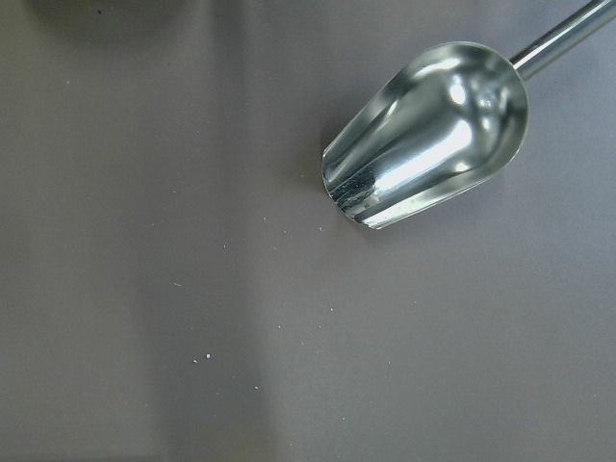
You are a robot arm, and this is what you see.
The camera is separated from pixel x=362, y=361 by 34.9 centimeters.
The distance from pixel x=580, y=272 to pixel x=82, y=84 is 41.1 centimeters.
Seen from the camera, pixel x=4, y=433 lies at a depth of 34.9 centimeters.
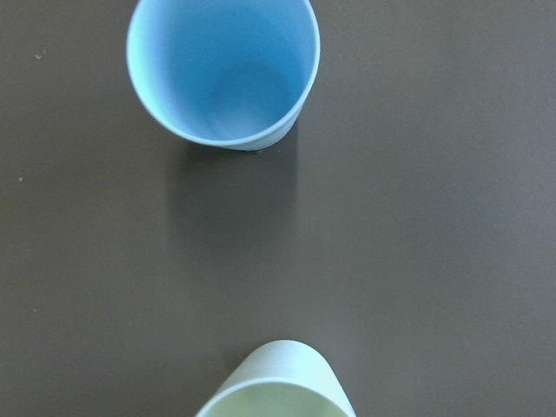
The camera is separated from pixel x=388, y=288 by 23.2 centimeters.
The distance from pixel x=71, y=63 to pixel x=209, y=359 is 19.9 centimeters.
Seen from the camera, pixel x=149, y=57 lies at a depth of 17.6 centimeters.
